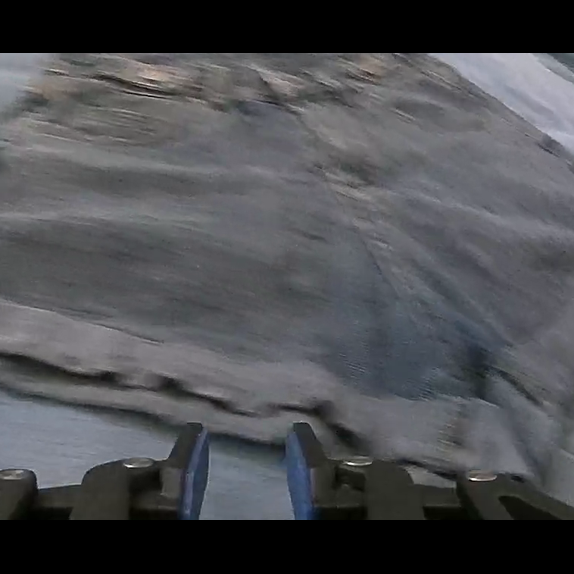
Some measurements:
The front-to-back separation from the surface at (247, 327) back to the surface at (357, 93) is 7.7 in.
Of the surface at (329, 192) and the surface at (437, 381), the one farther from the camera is the surface at (329, 192).
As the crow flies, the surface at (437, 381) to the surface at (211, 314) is 4.1 in.
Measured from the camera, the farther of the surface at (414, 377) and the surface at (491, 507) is the surface at (414, 377).
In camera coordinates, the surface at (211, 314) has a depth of 9.5 in.
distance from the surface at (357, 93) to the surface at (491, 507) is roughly 16.0 in
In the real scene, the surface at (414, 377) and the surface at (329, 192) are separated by 5.1 in, point to point.
